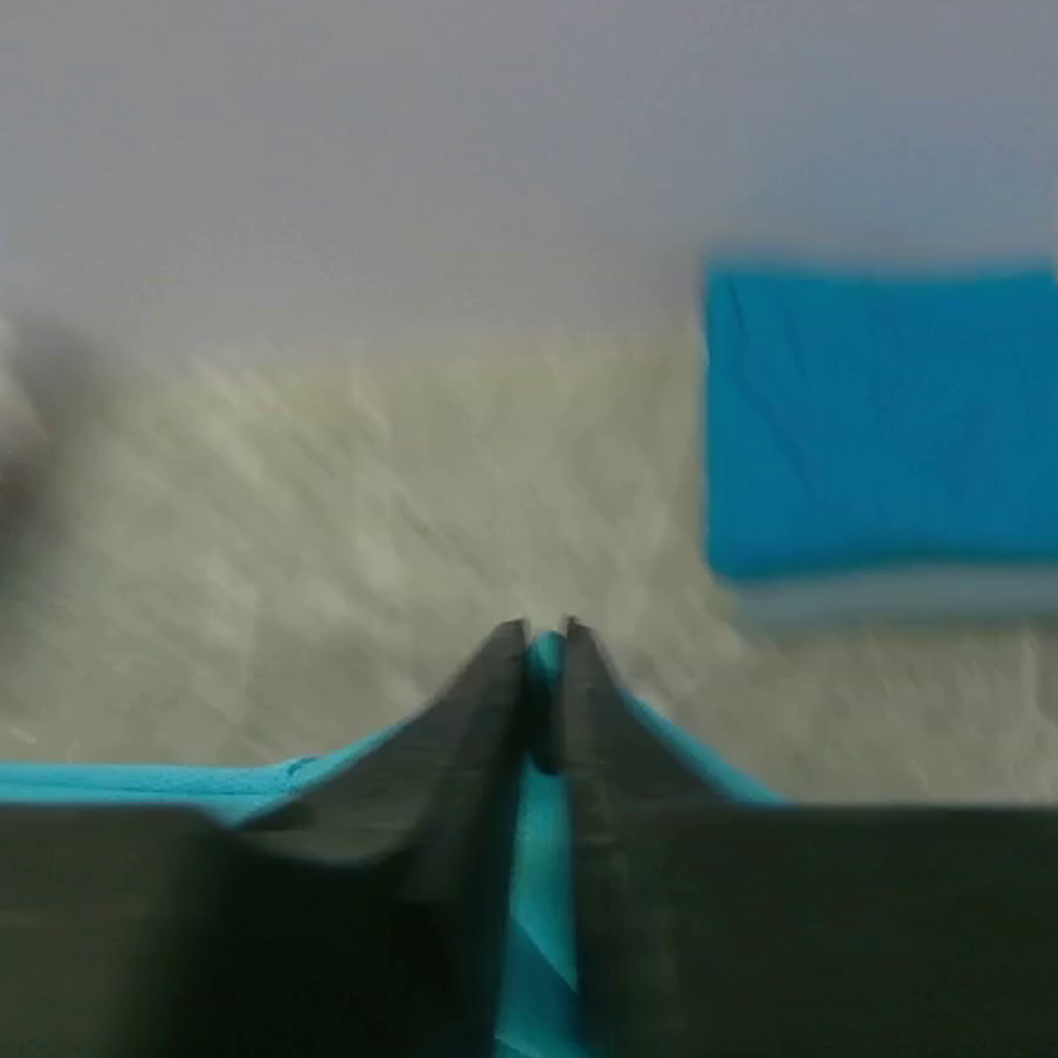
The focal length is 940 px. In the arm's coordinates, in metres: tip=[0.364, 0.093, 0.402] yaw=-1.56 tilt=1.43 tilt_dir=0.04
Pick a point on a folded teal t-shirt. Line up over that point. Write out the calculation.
Folded teal t-shirt: at (914, 413)
Spot straight below the gripper: (718, 960)
Gap right in the image: about 0.134 m
Gap up in the image: about 0.273 m
Image right, in the arm's axes = (cos(yaw), sin(yaw)) = (cos(-1.56), sin(-1.56)) = (0.011, -1.000)
Image up, in the arm's axes = (-sin(yaw), cos(yaw)) = (1.000, 0.011)
Move = gap right * image right + gap up * image up = 0.134 * (0.011, -1.000) + 0.273 * (1.000, 0.011) = (0.274, -0.131) m
Target = tip + move = (0.364, 0.093) + (0.274, -0.131) = (0.638, -0.038) m
Distance to move = sqrt(0.274^2 + (-0.131)^2) = 0.304 m
Lined up already (within 0.02 m)? 0.304 >= 0.02, so no
